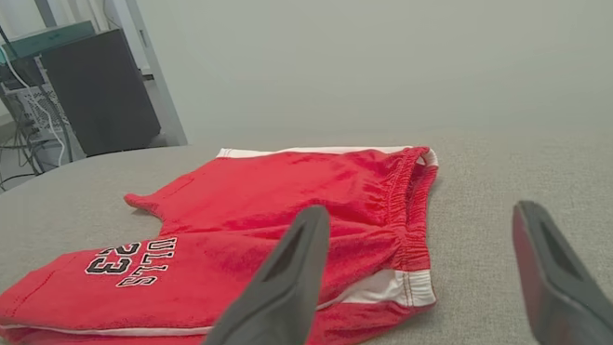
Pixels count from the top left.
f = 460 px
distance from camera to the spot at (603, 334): 0.064 metres
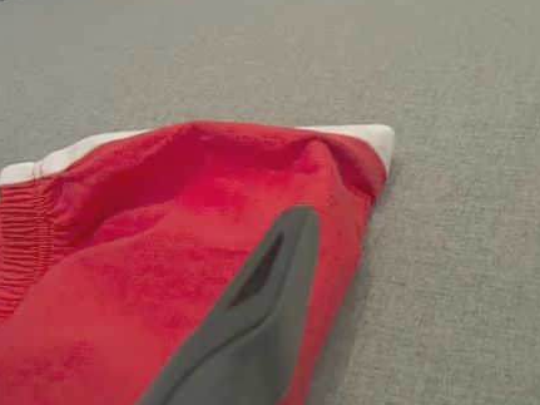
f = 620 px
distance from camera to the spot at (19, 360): 0.199 metres
